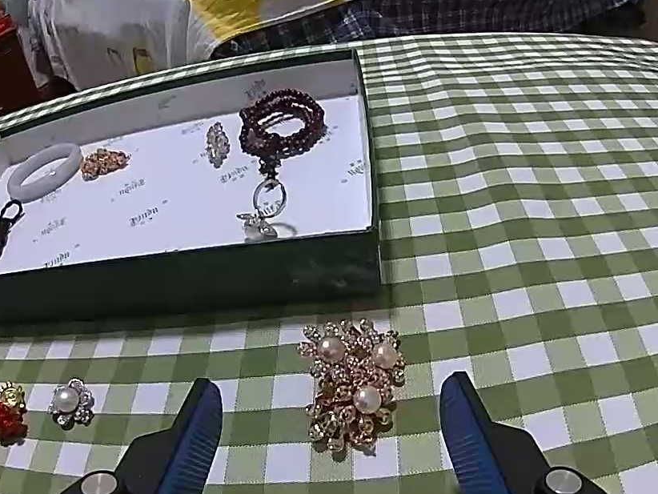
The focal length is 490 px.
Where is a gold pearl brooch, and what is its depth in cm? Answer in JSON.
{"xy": [358, 367], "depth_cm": 16.2}
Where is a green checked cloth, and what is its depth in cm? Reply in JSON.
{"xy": [655, 280], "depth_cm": 18.1}
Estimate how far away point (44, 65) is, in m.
1.97
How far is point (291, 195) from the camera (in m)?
0.26
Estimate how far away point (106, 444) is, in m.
0.16
